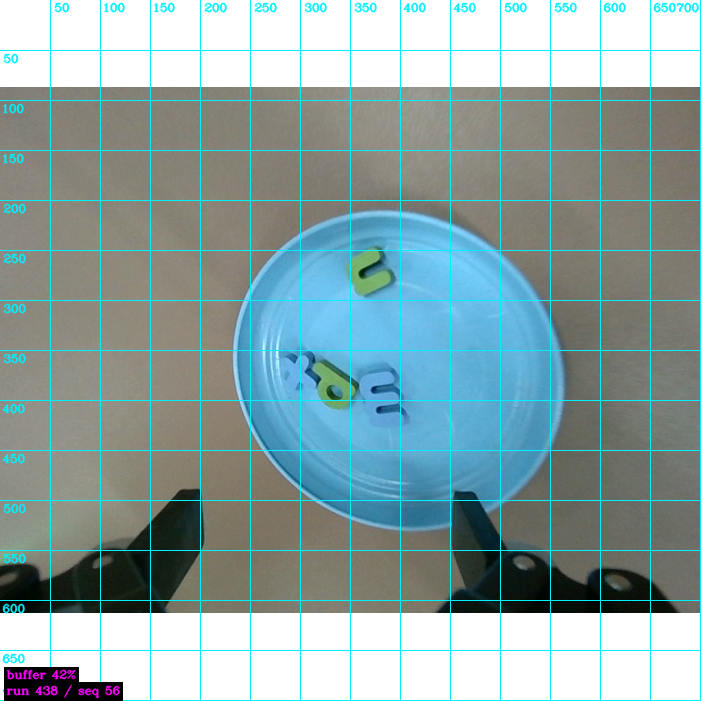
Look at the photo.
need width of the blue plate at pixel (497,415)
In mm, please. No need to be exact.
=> 197
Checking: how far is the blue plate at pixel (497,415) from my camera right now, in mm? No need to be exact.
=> 252
